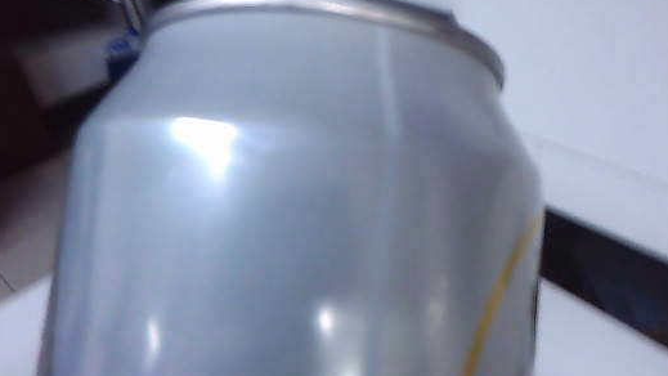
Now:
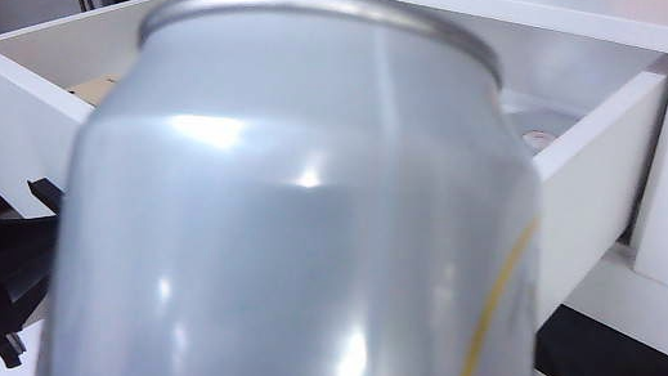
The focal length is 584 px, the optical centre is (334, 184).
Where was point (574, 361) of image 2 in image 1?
[622, 293]
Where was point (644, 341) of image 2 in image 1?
out of view
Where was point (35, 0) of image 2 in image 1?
out of view
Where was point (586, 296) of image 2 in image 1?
[637, 225]
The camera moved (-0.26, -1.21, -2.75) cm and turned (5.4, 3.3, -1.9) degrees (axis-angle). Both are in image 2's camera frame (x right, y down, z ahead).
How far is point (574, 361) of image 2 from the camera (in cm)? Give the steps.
In image 1: (622, 293)
Lens distortion: small
With the camera's turn undone = (622, 293) rotated by (-5.4, -3.3, 1.9) degrees = (583, 356)
Disparity in x = 583 − 574 = 9 px, too small to triangulate
Depth ≈ 59.4 cm
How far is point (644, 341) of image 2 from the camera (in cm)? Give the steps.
In image 1: out of view, so can't triangulate
Depth ≈ 52.6 cm
